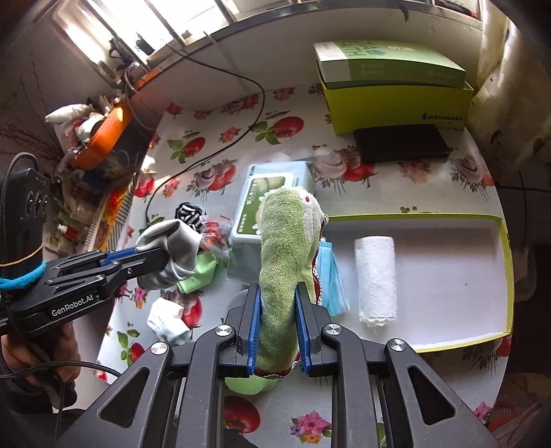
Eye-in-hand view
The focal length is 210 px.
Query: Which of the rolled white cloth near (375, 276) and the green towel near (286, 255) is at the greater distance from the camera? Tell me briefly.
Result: The rolled white cloth sits farther back.
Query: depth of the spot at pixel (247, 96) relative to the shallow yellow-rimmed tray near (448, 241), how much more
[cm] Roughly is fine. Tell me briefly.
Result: Around 27 centimeters, I think.
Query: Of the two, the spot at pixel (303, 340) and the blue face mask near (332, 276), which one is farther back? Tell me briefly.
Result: That would be the blue face mask near (332, 276).
